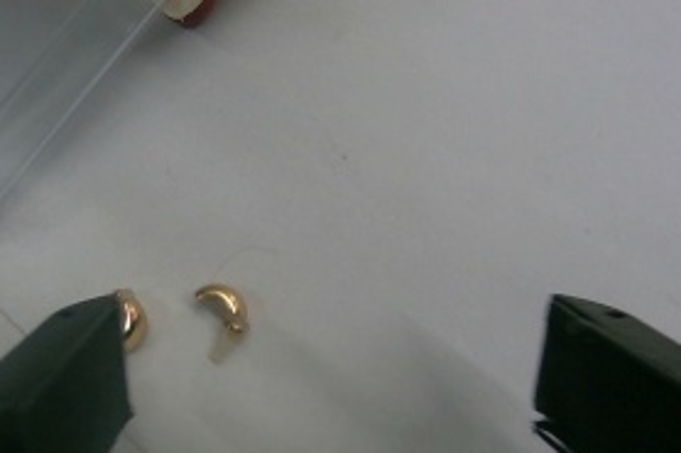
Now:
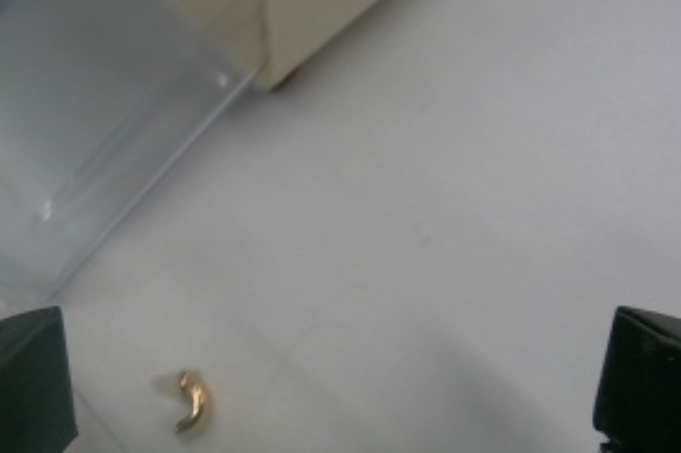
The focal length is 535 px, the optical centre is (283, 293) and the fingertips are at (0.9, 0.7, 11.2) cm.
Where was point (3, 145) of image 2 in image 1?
out of view
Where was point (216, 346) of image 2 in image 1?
[149, 268]
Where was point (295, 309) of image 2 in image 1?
[224, 229]
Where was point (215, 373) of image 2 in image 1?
[149, 291]
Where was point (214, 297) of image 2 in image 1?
[144, 222]
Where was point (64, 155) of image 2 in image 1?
out of view
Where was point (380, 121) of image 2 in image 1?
[296, 50]
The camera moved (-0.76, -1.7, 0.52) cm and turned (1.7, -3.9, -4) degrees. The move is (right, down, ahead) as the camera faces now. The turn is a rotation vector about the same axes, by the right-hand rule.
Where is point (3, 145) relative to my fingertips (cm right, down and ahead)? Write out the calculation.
In image 1: out of view, so can't triangulate
Estimated depth ≈ 14.6 cm
Right of the camera = (x − centre x) × depth ÷ focal length = (3 − 283) × 14.6 ÷ 535 = -7.6 cm
Down from the camera = (y − centre y) × depth ÷ focal length = (145 − 293) × 14.6 ÷ 535 = -4.0 cm
Offset = (right, down, depth) − fingertips = (-7.6, -4.0, 14.6) − (0.9, 0.7, 11.2) = (-8.5, -4.7, 3.4) cm
Between the fingers? no
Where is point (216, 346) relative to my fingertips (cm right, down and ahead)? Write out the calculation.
In image 1: (149, 268)
Lens distortion: small
Corrected for the turn = (149, 268) rotated by (-1.7, 3.9, 4) degrees = (189, 276)
Parallax in y = 276 − 346 = -70 px
Pixels from centre = 276 − 293 = -17 px
Depth = (focal length × move down − pixels from centre × move ahead) ÷ parallax = (535 × (-1.7) − (-17) × 0.52) ÷ (-70) = (-909.5 − (-8.84)) ÷ (-70) = -900.66 ÷ (-70) = 12.9 cm
Right of the camera = (x − centre x) × depth ÷ focal length = (216 − 283) × 12.9 ÷ 535 = -1.6 cm
Down from the camera = (y − centre y) × depth ÷ focal length = (346 − 293) × 12.9 ÷ 535 = 1.3 cm
Offset = (right, down, depth) − fingertips = (-1.6, 1.3, 12.9) − (0.9, 0.7, 11.2) = (-2.5, 0.6, 1.7) cm
Between the fingers? maybe
